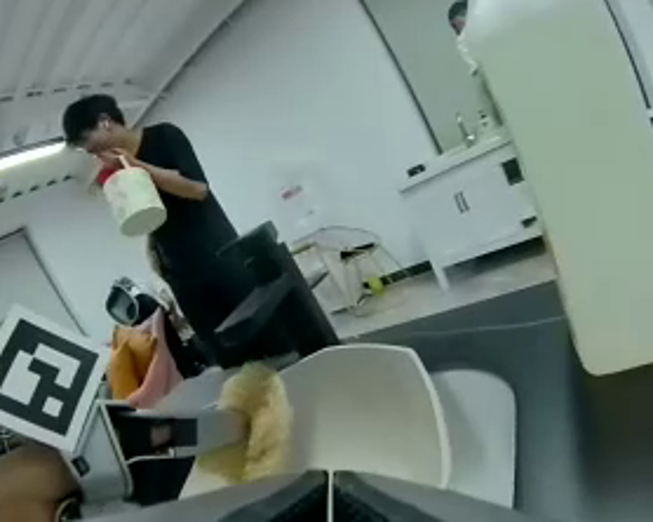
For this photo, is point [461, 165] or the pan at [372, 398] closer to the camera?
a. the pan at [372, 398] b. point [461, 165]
a
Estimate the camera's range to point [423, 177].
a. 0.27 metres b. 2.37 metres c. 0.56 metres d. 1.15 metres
b
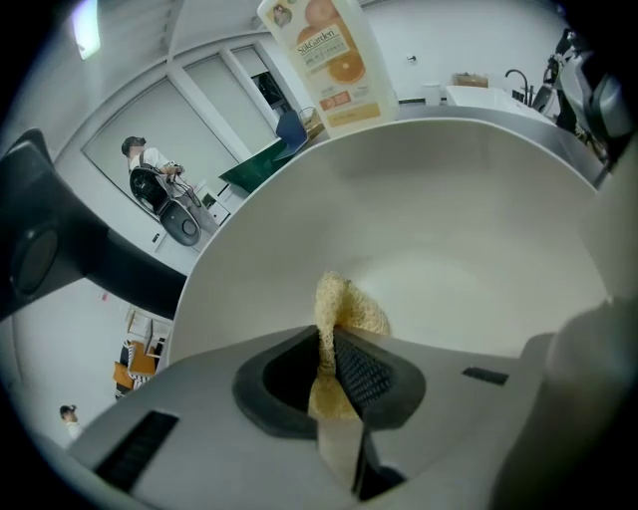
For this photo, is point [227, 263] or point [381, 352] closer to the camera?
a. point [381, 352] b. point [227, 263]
a
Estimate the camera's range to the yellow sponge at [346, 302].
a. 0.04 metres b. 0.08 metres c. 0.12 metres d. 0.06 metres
c
